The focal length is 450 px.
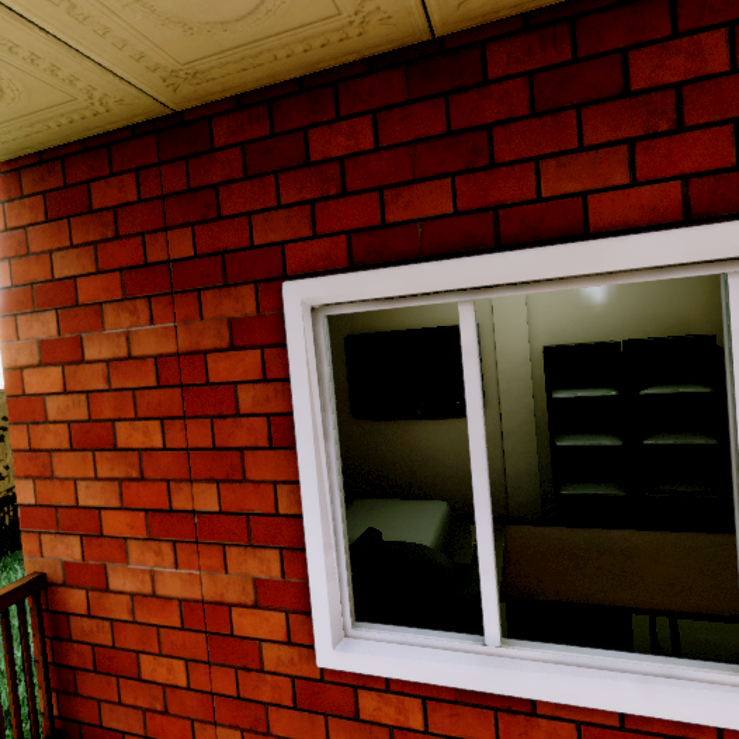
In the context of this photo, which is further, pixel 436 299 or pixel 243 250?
pixel 243 250

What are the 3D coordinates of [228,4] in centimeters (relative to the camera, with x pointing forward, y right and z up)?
(118, -38, 98)

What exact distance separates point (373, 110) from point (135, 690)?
2.53 m

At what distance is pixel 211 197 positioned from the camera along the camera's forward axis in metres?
1.69

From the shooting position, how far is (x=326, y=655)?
167 centimetres

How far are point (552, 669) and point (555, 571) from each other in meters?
0.59

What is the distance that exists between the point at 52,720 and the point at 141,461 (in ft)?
4.45

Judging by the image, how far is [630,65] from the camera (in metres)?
1.21

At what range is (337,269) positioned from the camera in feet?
5.09

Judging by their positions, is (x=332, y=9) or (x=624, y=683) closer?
(x=332, y=9)

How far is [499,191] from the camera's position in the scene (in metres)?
1.36

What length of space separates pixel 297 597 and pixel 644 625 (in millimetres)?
2304

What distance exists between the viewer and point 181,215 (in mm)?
1740

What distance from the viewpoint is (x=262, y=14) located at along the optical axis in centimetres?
123

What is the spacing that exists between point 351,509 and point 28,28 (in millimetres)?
3650

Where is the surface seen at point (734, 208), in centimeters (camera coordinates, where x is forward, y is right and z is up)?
(117, 99, 44)

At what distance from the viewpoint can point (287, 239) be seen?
1605 mm

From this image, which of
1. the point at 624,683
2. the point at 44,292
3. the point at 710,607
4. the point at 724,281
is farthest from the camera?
the point at 44,292

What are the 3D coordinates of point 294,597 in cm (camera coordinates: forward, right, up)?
(173, -28, -85)

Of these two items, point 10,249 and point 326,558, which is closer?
point 326,558

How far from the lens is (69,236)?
6.34ft

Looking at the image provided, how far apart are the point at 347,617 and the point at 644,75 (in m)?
1.97

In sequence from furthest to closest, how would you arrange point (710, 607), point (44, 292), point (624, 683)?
point (44, 292) > point (710, 607) > point (624, 683)
